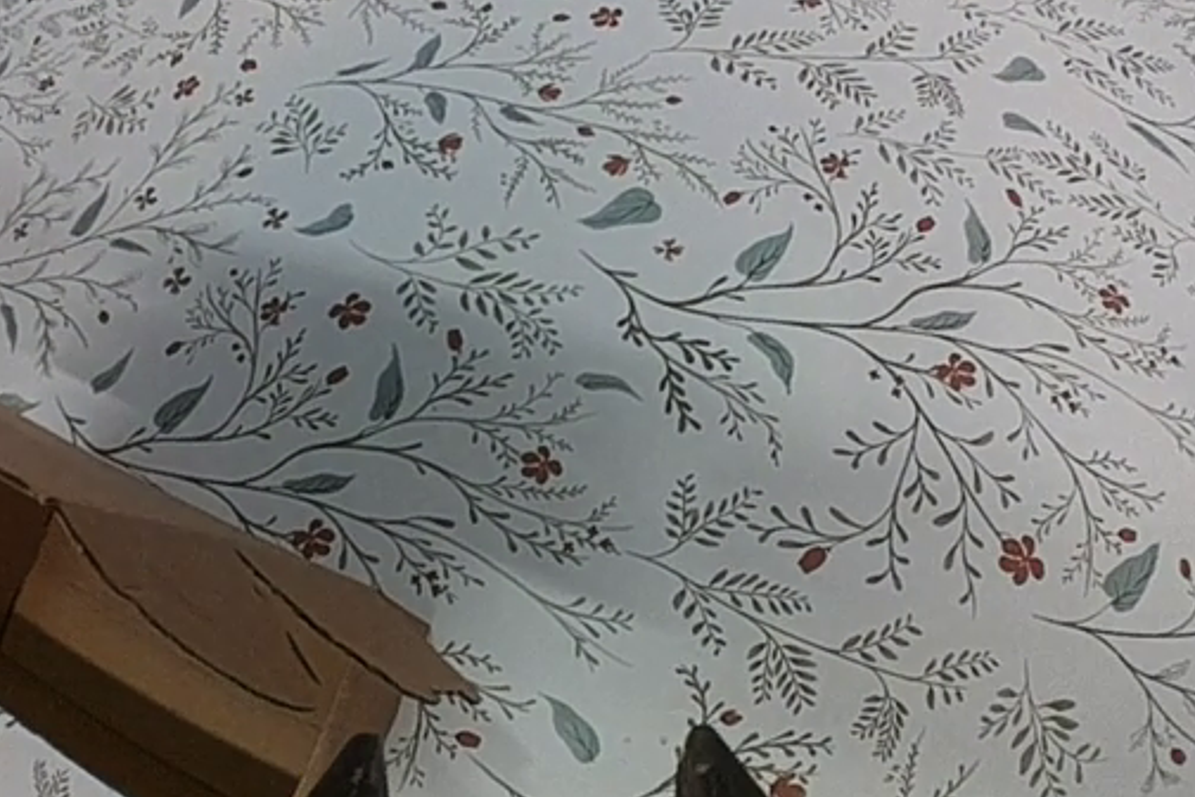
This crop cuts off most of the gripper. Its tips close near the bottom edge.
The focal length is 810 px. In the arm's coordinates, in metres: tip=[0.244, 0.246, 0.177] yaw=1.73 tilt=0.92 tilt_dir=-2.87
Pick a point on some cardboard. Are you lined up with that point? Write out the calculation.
Cardboard: pixel (197, 662)
Where the gripper would land if lowered straight down: (603, 748)
Gap right in the picture ≈ -0.148 m
Gap up in the picture ≈ 0.028 m
Picture right, in the arm's axes = (cos(yaw), sin(yaw)) = (cos(1.73), sin(1.73)) = (-0.159, 0.987)
Picture up, in the arm's axes = (-sin(yaw), cos(yaw)) = (-0.987, -0.159)
Move = gap right × picture right + gap up × picture up = -0.148 × (-0.159, 0.987) + 0.028 × (-0.987, -0.159) = (-0.004, -0.151) m
Goal = tip + move = (0.244, 0.246) + (-0.004, -0.151) = (0.240, 0.095) m
Length of the move = √((-0.004)² + (-0.151)²) = 0.151 m
Lined up (within 0.02 m)? 0.151 ≥ 0.02, so no
